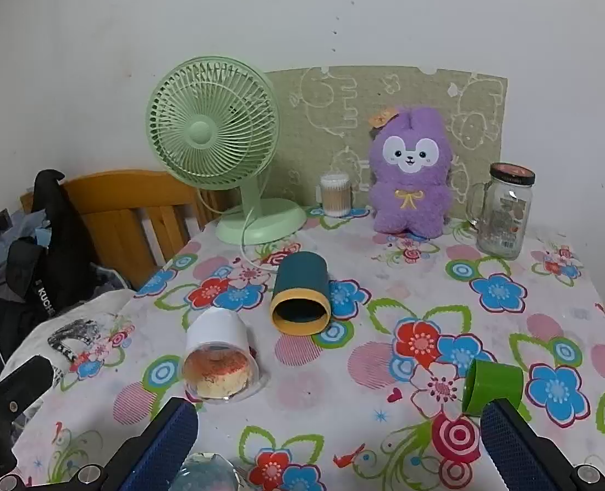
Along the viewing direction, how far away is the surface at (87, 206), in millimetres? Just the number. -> 886
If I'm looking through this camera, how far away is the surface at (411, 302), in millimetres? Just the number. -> 404
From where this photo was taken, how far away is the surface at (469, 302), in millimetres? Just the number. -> 389
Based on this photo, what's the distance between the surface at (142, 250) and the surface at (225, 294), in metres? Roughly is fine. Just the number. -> 0.58
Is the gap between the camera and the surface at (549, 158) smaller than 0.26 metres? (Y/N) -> N
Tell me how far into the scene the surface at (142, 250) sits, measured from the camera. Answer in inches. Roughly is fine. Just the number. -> 36
